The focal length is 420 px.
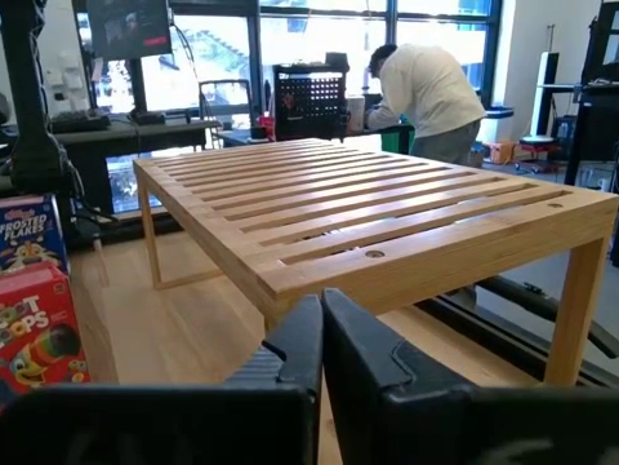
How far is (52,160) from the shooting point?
0.610 meters

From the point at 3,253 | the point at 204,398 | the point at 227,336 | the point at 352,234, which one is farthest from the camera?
the point at 3,253

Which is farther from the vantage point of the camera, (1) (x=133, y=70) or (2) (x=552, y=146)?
(2) (x=552, y=146)

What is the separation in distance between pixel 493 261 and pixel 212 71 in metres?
3.856

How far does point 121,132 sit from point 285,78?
61.10 inches

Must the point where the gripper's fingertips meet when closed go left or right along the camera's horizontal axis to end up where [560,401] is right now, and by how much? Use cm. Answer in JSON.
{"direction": "right", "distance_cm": 1.7}

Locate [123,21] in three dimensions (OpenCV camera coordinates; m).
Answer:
(-0.573, -0.649, 1.244)

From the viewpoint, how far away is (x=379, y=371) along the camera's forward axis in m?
0.064

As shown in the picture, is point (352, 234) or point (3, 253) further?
point (3, 253)

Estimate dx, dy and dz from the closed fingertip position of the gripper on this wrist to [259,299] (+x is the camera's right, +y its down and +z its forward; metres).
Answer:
(-0.026, 0.011, 0.075)

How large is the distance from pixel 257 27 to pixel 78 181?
11.574 ft

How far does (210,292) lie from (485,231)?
14.92 inches

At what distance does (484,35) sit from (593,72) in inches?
84.65

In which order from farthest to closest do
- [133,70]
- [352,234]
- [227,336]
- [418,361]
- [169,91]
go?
[169,91] → [133,70] → [227,336] → [352,234] → [418,361]

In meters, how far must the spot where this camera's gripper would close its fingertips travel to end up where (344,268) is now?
0.081

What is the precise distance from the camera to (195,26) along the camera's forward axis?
352.5cm

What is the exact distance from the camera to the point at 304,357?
68 mm

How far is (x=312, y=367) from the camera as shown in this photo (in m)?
0.065

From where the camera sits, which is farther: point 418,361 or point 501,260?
point 501,260

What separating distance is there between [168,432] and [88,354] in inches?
17.20

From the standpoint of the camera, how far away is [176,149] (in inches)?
47.29

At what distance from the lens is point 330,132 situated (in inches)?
105.64

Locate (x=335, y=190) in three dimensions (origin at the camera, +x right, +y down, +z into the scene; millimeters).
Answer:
(19, -31, 314)

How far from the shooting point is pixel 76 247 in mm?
674

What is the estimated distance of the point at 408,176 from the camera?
13.92 inches

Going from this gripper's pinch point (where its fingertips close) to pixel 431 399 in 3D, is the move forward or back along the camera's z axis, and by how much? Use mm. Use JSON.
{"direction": "back", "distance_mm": 65}

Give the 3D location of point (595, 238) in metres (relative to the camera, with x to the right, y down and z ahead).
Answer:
(0.187, 0.004, 0.286)
